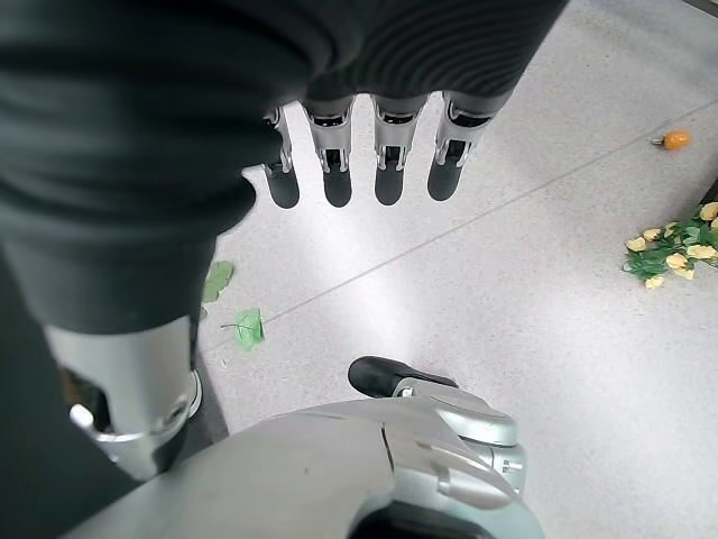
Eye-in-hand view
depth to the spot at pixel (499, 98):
10.1 centimeters
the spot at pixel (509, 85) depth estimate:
9.4 centimeters
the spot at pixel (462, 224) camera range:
60.6 centimeters
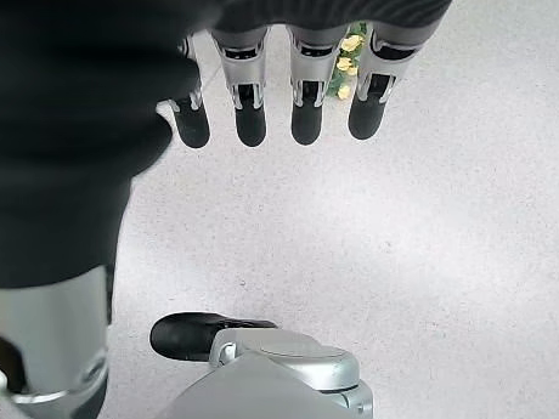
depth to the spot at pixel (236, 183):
60.6 centimeters
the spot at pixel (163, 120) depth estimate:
6.4 centimeters
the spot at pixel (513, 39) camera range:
70.2 centimeters
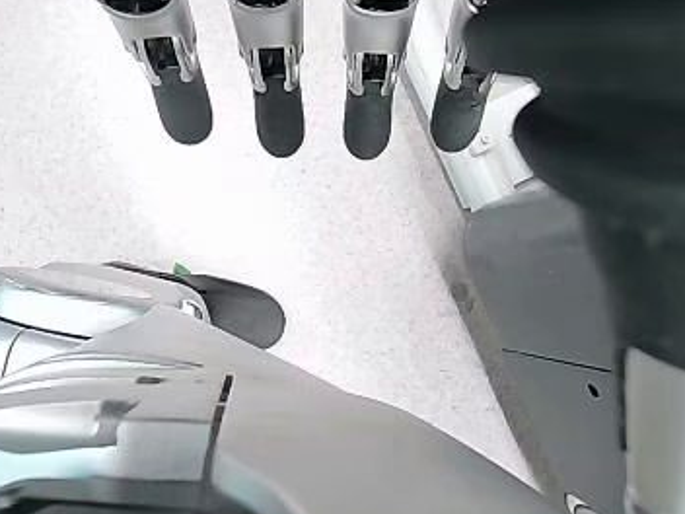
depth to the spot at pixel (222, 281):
63.1 centimeters
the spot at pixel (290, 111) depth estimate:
19.2 centimeters
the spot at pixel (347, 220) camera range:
66.6 centimeters
